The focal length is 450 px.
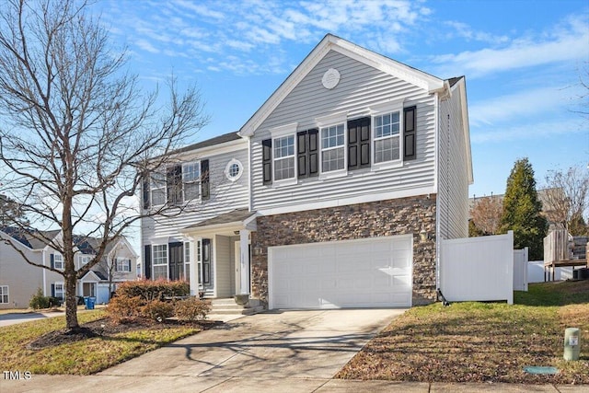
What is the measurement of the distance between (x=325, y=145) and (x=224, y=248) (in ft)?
19.0

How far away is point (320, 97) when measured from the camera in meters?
15.0

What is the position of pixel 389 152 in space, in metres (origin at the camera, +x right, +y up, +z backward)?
(2.90, 1.35, -13.70)

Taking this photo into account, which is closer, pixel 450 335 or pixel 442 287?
pixel 450 335

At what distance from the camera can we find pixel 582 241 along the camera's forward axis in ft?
61.5

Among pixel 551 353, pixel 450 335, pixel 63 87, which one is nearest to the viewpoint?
pixel 551 353

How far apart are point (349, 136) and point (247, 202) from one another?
16.2 feet

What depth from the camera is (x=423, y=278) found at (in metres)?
12.9

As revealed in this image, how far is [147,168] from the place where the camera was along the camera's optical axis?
12562 millimetres

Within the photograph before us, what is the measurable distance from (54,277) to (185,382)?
1334 inches

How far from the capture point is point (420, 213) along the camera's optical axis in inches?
515

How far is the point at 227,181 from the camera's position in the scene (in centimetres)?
1764

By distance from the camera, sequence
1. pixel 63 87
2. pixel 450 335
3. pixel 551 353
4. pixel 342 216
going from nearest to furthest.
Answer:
pixel 551 353 → pixel 450 335 → pixel 63 87 → pixel 342 216

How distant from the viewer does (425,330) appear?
943 cm

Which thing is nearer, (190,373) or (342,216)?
(190,373)

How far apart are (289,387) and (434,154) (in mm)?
8385

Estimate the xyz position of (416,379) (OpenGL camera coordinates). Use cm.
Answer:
(186, -279, -684)

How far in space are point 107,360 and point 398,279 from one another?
8.08 meters

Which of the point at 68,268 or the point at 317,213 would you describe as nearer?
the point at 68,268

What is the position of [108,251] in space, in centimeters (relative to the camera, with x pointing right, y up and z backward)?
(-1743, -516, -4203)

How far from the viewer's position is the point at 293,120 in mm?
15539

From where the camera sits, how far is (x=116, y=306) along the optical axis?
13.5 meters

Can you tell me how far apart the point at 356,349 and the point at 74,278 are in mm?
8101
